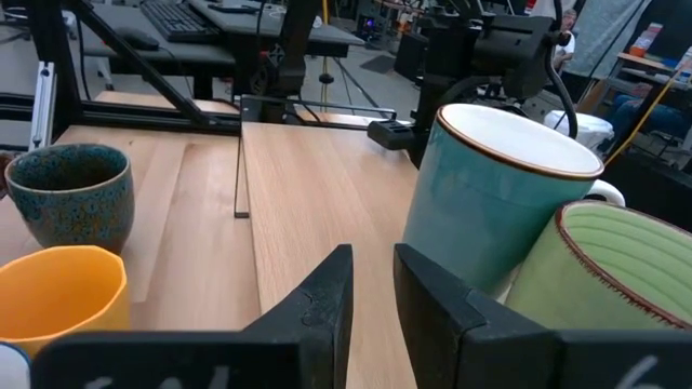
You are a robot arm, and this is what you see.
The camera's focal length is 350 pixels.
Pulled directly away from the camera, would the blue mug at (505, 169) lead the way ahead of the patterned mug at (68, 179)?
No.
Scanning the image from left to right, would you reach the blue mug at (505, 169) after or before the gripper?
After.
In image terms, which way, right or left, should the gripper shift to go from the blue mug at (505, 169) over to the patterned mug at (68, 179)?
Left.
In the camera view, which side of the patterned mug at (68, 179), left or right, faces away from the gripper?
Left.
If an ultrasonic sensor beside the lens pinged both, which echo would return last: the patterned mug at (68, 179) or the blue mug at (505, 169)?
The patterned mug.
